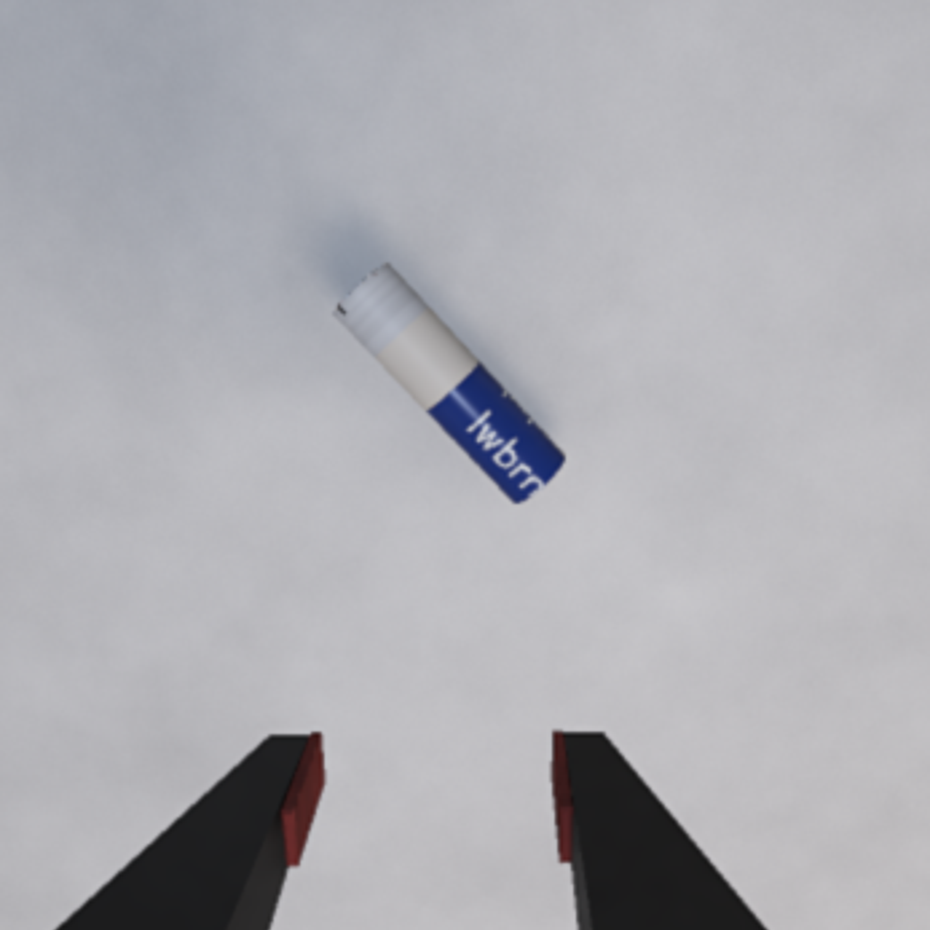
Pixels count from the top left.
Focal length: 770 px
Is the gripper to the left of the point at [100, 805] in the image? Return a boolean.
false
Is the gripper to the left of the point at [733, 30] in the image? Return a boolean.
true
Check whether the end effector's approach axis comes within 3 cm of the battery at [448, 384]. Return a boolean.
false
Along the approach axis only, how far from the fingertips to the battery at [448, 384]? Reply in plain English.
Close to 7.4 cm.
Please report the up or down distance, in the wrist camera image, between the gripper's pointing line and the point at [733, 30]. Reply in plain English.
I'd say 12.5 cm up.
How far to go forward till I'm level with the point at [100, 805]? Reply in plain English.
9.3 cm.
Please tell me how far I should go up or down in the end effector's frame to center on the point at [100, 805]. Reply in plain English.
8.8 cm down in the wrist view.
